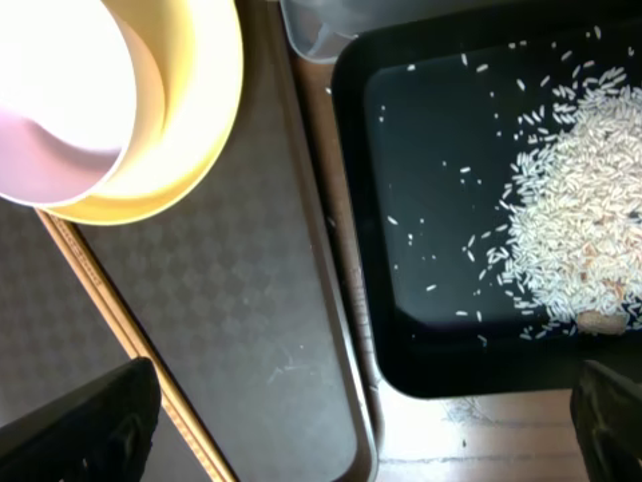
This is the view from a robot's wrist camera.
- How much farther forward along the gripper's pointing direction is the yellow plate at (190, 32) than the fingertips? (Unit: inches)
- 7.9 inches
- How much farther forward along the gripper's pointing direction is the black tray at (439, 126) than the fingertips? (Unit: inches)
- 6.9 inches
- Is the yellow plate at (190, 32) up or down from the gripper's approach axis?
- up
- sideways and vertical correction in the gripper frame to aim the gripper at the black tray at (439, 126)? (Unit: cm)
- right by 4.3 centimetres, up by 2.8 centimetres
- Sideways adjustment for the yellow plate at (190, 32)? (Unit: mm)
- left by 98 millimetres
